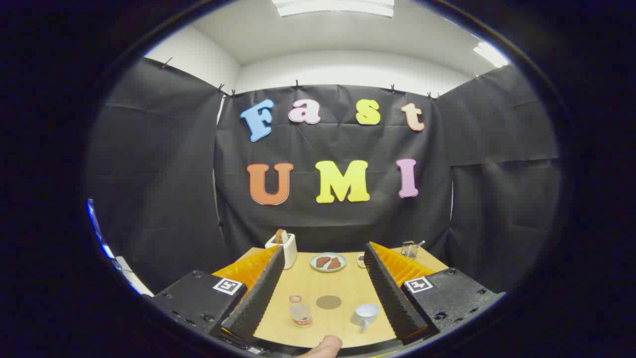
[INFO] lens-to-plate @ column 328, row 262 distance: 77.5 centimetres
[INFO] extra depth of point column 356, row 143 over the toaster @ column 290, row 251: 29.2 centimetres
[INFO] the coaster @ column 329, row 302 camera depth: 44.4 centimetres
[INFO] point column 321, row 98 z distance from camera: 106.4 centimetres
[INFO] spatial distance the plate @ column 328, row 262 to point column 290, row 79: 156.8 centimetres
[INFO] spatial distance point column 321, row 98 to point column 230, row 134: 75.0 centimetres
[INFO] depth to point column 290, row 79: 109.5 centimetres
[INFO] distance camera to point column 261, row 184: 102.9 centimetres
